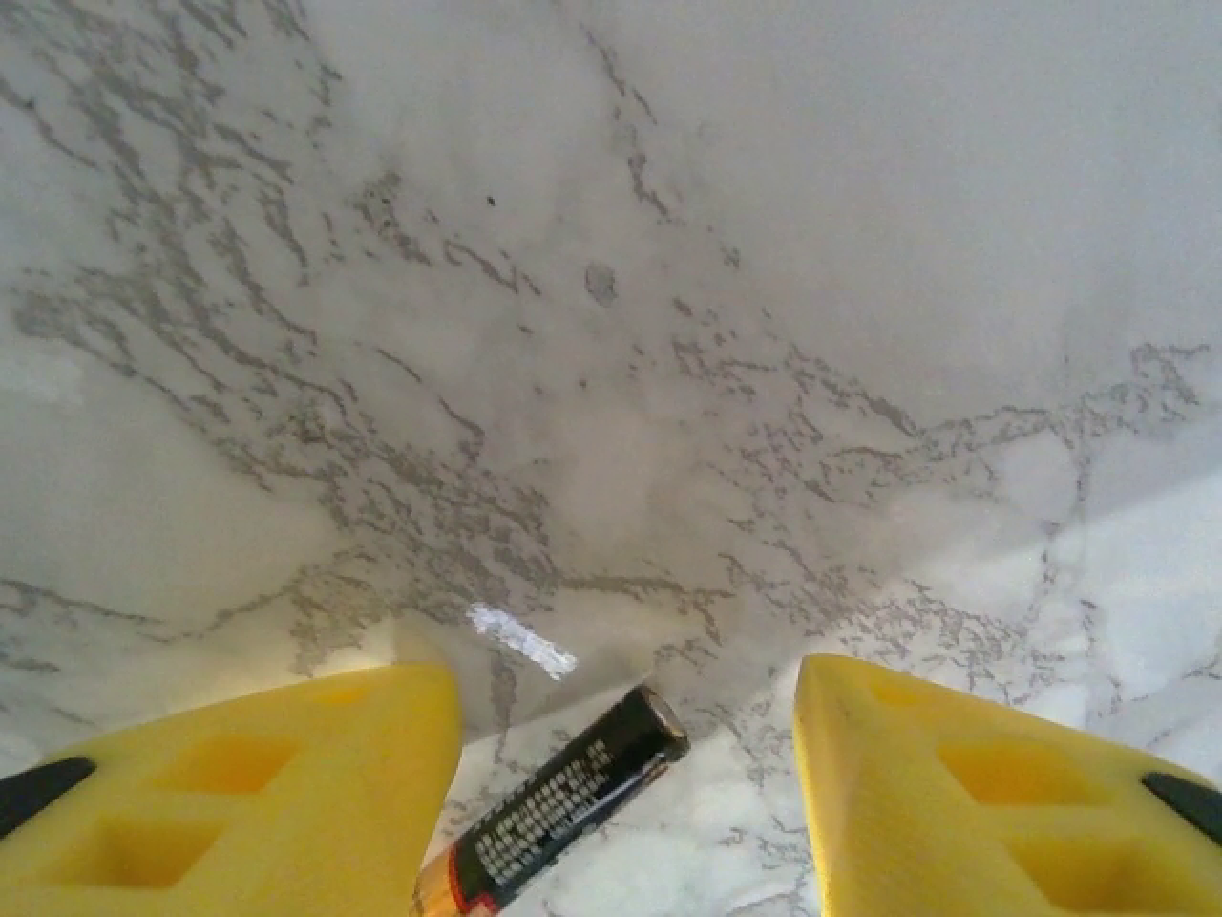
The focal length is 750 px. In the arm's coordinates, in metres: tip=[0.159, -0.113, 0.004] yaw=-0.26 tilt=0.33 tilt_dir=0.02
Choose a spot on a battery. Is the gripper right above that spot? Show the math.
Battery: at (564, 803)
Spot straight below the gripper: (615, 688)
Error right in the image ≈ -0.009 m
Error up in the image ≈ -0.009 m
Image right, in the arm's axes = (cos(yaw), sin(yaw)) = (cos(-0.26), sin(-0.26)) = (0.966, -0.257)
Image up, in the arm's axes = (-sin(yaw), cos(yaw)) = (0.257, 0.966)
Move = error right · image right + error up · image up = -0.009 · (0.966, -0.257) + (-0.009) · (0.257, 0.966) = (-0.011, -0.006) m
New position = tip + move = (0.159, -0.113) + (-0.011, -0.006) = (0.148, -0.119) m
Distance to move = √((-0.011)² + (-0.006)²) = 0.013 m
Lined up (within 0.02 m)? 0.013 < 0.02, so yes
